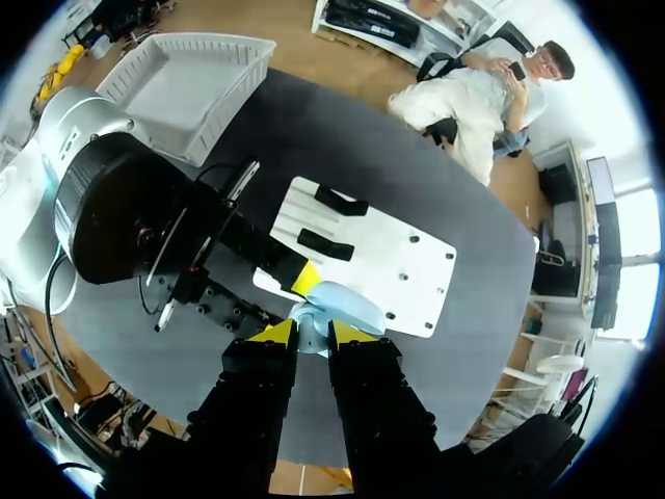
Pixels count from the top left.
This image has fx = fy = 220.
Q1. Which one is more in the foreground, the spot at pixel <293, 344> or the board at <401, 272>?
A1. The spot at pixel <293, 344>

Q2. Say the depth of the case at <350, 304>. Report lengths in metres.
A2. 0.113 m

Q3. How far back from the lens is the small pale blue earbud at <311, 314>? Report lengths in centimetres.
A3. 11.6 cm

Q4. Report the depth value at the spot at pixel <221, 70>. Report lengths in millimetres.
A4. 296 mm

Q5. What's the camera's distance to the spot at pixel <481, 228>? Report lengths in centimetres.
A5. 36.0 cm

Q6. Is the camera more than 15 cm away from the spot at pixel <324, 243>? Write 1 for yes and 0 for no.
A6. 1

